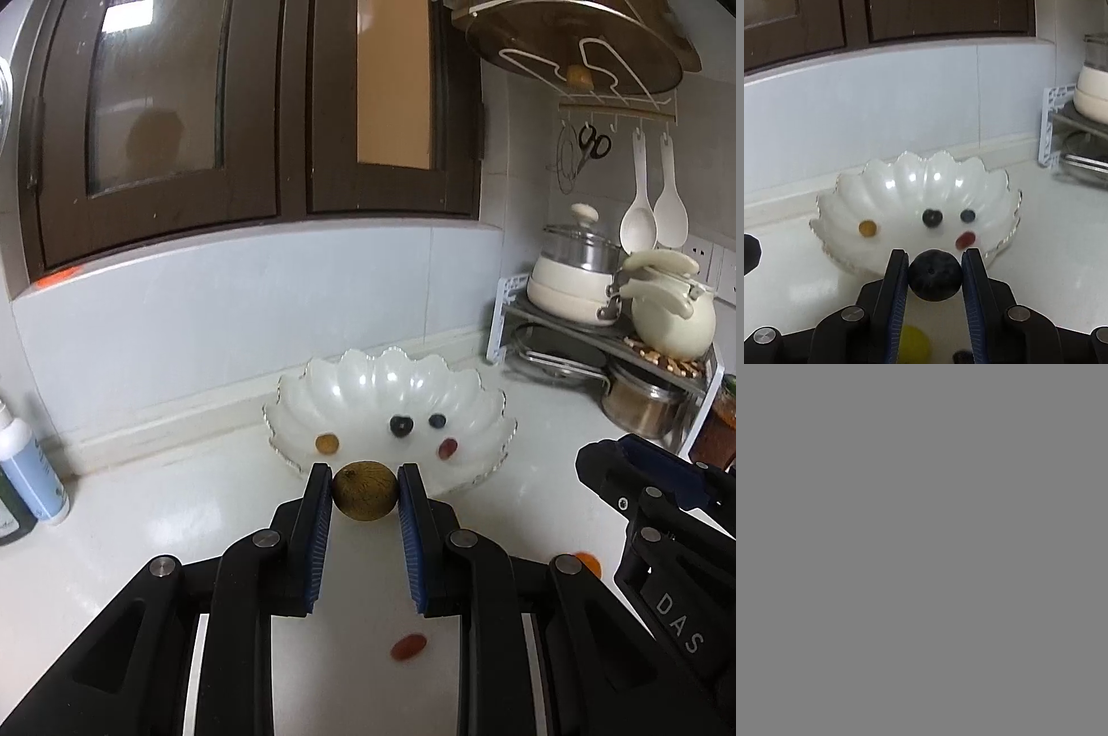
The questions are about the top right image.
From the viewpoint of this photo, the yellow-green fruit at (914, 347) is 237 mm away.
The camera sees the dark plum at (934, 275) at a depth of 108 mm.
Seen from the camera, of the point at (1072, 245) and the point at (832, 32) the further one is the point at (832, 32).
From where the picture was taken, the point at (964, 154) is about 562 mm away.
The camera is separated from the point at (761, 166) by 455 mm.
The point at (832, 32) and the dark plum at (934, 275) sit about 485 mm from each other.
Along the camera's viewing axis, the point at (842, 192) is 455 mm out.
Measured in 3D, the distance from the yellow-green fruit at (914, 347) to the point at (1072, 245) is 268 mm.
